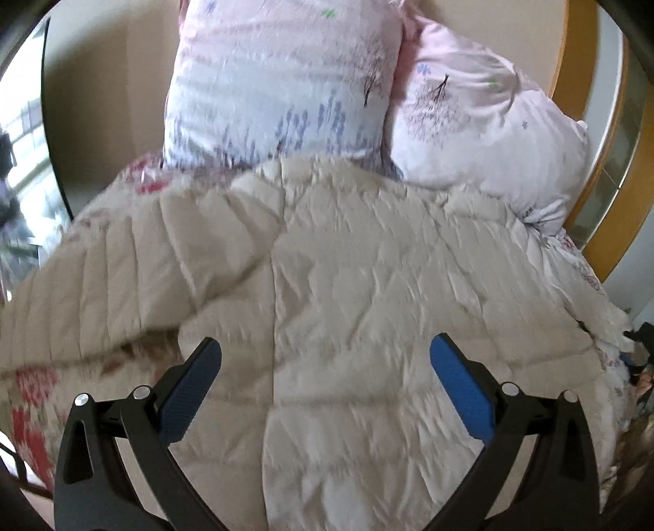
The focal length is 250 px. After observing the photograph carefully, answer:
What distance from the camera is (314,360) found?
16.7cm

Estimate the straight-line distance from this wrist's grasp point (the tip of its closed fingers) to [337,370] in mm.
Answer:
50

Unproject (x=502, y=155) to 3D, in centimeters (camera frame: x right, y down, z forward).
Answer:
(30.8, -19.2, 32.9)

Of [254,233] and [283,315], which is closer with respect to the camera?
[283,315]

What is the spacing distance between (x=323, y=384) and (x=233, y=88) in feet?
1.290

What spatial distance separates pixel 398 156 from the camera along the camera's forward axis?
0.374 meters

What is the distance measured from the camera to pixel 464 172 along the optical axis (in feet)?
1.165

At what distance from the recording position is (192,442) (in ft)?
0.356

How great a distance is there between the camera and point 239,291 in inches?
7.78

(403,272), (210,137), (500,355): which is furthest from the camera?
(210,137)

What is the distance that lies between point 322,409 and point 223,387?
65 mm

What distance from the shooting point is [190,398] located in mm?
72

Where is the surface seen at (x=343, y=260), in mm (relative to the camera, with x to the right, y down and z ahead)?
(17, -4, 241)

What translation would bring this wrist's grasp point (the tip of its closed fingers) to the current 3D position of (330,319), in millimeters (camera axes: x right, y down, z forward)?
(3, 7, 62)

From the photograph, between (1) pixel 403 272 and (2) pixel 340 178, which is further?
(2) pixel 340 178

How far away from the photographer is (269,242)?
244 millimetres

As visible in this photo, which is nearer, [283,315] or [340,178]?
[283,315]

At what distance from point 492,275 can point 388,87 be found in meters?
0.320

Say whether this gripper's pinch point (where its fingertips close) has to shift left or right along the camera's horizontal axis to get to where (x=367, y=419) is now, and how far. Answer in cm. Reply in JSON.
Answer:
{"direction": "right", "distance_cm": 2.7}

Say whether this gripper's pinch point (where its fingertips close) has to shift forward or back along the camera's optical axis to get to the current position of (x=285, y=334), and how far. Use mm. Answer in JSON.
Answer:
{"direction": "forward", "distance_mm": 49}

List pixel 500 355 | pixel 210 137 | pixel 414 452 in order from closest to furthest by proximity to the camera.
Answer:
pixel 414 452 → pixel 500 355 → pixel 210 137

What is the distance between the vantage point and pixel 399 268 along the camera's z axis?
245 millimetres

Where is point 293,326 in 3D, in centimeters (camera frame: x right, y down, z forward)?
(-2.4, 4.6, 18.5)

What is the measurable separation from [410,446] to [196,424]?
0.446ft

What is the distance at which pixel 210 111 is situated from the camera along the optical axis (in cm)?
30.6

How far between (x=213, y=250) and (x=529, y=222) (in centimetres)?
59.6

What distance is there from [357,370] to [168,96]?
476 millimetres
